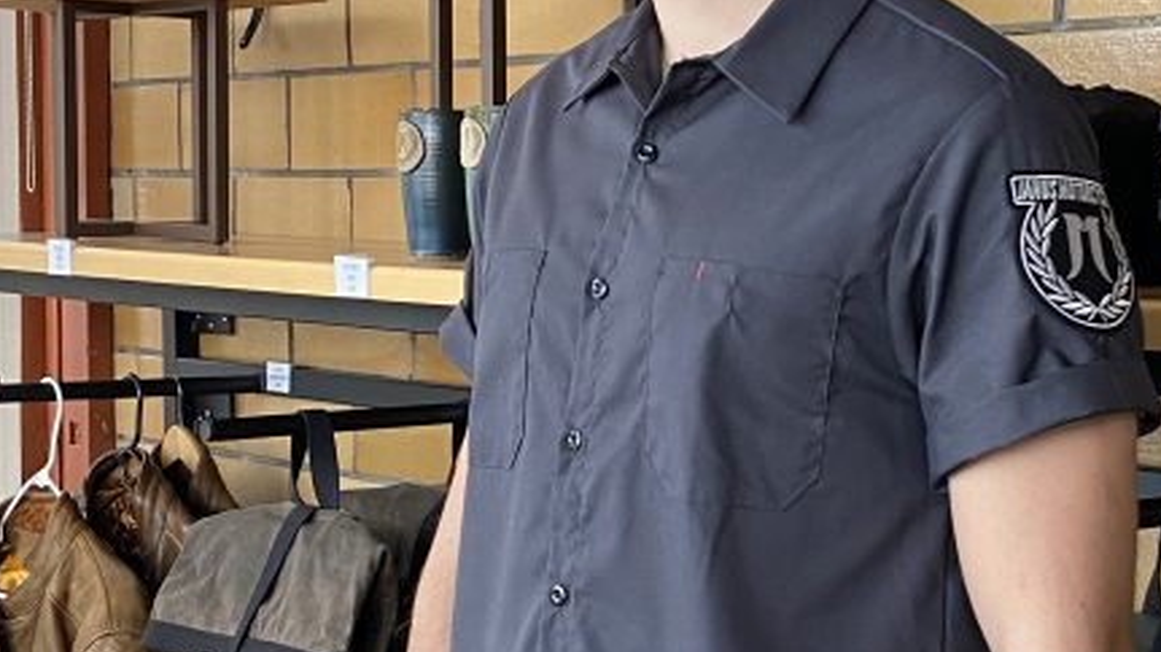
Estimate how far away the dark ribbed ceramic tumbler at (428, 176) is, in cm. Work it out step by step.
Opposite edges: (428, 108), (436, 261)
Physical span ≈ 15.2 cm
Span in pixels = √((436 - 428)² + (261 - 108)²) = 153 px
Focal length ≈ 2160 px
Depth = focal length · physical span / span in pixels = 2160 · 15.2 / 153 = 214.6 cm
